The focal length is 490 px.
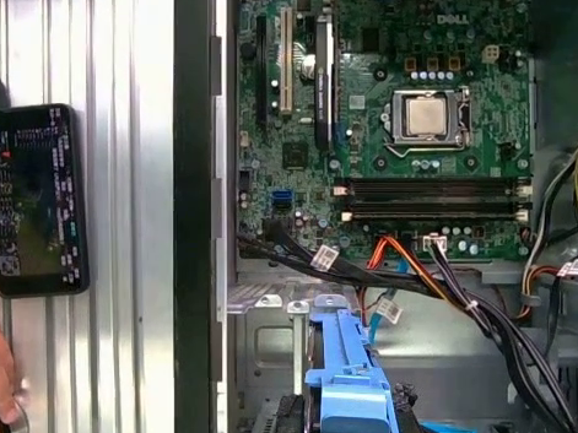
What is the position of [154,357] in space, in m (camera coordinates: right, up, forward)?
(-0.119, -0.125, 0.433)

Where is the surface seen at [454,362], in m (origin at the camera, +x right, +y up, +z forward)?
(0.144, -0.127, 0.410)

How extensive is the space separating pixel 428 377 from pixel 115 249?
0.297 meters

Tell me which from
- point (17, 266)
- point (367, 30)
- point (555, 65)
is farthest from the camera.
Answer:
point (17, 266)

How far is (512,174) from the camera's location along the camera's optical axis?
393 millimetres

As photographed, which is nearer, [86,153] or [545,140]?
[545,140]

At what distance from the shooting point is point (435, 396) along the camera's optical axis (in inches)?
16.15

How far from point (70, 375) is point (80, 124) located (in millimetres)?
225

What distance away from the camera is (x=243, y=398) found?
0.418 meters

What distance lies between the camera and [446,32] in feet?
1.316

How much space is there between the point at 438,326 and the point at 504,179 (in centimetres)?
13.6

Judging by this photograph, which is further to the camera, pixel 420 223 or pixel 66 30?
pixel 66 30

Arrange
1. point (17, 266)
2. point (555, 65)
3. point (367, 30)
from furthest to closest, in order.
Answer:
point (17, 266) → point (367, 30) → point (555, 65)

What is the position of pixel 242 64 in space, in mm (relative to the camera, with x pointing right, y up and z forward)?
(-39, 128, 414)

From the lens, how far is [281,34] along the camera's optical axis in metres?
0.405

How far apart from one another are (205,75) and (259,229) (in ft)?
0.557

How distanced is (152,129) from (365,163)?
7.46 inches

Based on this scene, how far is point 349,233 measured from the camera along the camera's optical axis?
0.401 meters

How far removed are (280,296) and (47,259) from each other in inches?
9.68

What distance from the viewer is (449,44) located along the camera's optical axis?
0.400 m

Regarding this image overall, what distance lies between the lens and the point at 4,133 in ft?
1.427

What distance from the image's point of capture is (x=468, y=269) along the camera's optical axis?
398 mm
